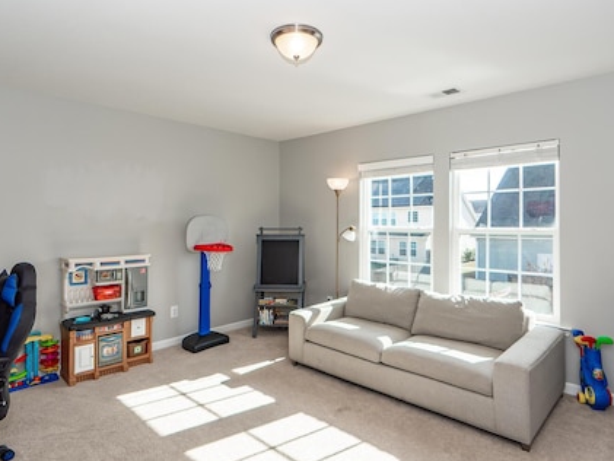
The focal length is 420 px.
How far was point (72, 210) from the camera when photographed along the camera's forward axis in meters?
3.88

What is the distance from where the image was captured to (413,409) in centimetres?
299

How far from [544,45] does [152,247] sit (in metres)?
3.83

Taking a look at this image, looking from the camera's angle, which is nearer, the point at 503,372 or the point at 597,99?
the point at 503,372

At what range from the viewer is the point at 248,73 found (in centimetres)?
318

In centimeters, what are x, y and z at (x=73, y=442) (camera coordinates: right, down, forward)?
(-145, 133, 251)

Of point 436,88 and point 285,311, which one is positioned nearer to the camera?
point 436,88

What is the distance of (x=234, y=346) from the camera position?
4.49 meters

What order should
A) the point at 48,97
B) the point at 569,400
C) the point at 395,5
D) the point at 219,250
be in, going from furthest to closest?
1. the point at 219,250
2. the point at 48,97
3. the point at 569,400
4. the point at 395,5

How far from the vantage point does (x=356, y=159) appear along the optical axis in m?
4.77

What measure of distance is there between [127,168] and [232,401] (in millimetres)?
2557

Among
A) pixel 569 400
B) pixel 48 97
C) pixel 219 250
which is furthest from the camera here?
pixel 219 250

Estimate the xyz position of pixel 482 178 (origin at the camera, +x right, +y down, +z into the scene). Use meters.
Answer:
(1.60, -0.46, 3.82)

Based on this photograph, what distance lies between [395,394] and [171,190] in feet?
10.2

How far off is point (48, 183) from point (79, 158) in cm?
36

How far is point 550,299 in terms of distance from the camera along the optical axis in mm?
3395

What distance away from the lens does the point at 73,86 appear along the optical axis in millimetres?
3522

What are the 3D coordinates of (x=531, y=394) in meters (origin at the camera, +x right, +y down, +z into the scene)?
(1.37, 1.00, 2.45)

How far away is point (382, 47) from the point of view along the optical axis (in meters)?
2.71

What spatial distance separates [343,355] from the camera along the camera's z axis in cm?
347

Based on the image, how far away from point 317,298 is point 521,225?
100 inches

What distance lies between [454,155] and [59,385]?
4016 millimetres

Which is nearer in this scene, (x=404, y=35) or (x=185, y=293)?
(x=404, y=35)
